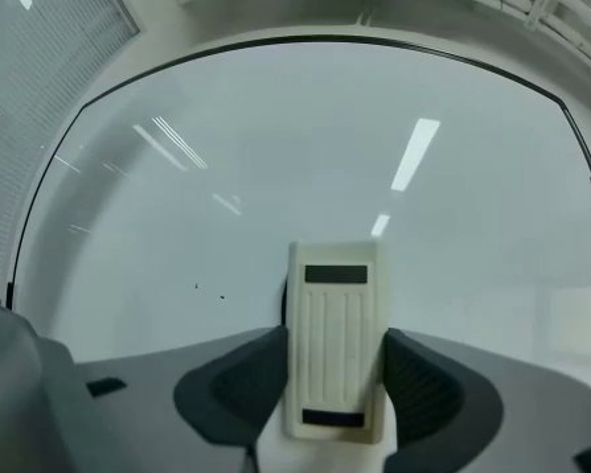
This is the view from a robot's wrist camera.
camera-to-ribbed eraser at pixel (333, 305) distance (centimetres): 9.3
point (511, 278) depth (from camera) (centimetres): 9.8
real distance point (254, 238) to the whiteboard at pixel (308, 147) (centimetres): 9.1
the ribbed eraser at pixel (333, 305) to point (511, 278) straight line (centimetres): 14.5
point (228, 305) distance from point (433, 296) (centimetres): 14.6
point (263, 235)–point (341, 54) distance (centimetres): 25.6
nearest to cam (the whiteboard at pixel (308, 147)|point (433, 296)): point (433, 296)
